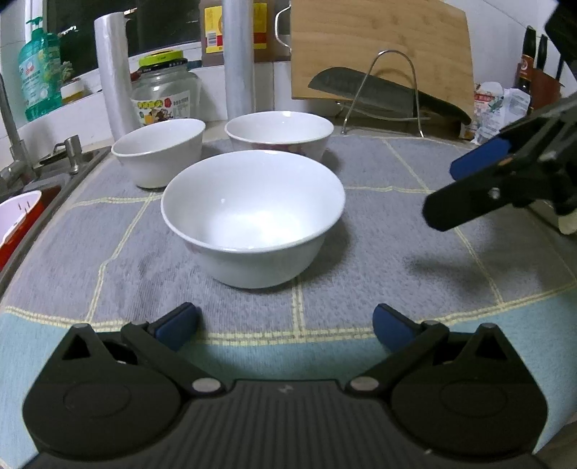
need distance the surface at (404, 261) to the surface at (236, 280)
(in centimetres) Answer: 12.1 cm
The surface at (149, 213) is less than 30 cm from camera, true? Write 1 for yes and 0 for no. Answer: 1
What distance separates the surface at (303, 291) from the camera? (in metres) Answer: 0.165 m
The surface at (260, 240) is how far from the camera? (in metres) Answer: 0.195 m
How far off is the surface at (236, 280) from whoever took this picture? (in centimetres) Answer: 14.6 cm
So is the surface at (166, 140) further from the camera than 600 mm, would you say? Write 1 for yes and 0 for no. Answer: 0
